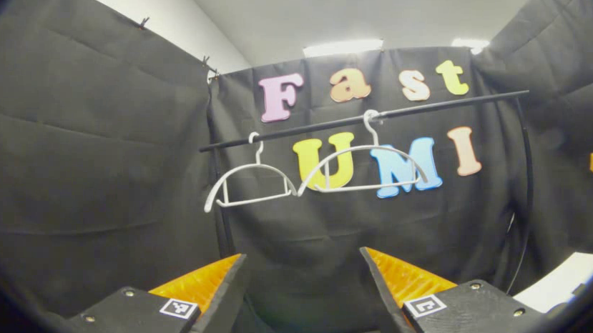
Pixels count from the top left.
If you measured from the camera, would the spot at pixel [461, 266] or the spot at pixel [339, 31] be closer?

the spot at pixel [461, 266]

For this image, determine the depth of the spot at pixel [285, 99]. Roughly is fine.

1.41 meters

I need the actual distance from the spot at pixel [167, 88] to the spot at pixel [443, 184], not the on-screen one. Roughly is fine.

1.67 meters

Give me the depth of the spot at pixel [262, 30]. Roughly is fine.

2.50 meters

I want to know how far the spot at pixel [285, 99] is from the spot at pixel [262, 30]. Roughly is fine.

1.93 meters

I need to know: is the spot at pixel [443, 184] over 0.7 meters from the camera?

yes

